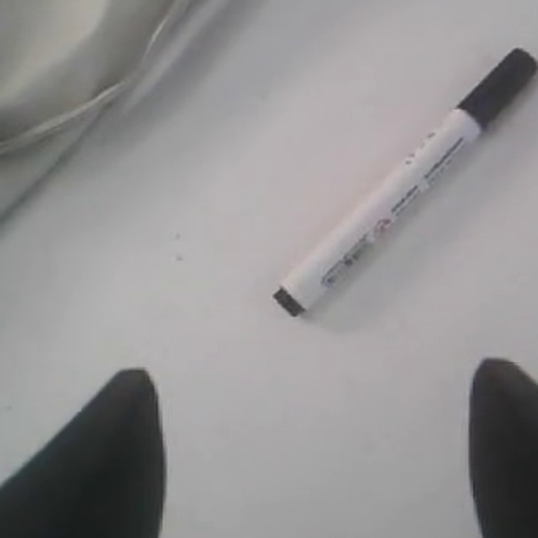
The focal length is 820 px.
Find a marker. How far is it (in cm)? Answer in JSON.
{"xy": [414, 178], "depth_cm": 31.3}
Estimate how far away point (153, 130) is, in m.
0.362
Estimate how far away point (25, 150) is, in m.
0.345
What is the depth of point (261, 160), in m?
0.343
